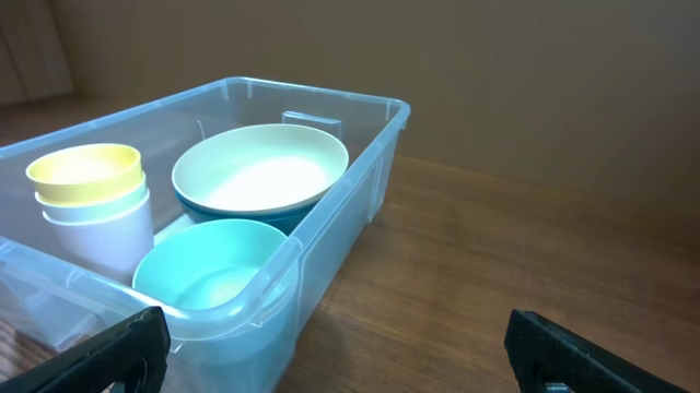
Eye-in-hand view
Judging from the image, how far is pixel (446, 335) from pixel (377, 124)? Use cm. 26.5 cm.
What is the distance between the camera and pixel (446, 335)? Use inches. 11.9 in.
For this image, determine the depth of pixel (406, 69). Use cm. 56.8 cm.
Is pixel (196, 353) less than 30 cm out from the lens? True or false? True.
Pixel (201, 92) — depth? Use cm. 45.4 cm.
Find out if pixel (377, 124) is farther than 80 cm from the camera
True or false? False.
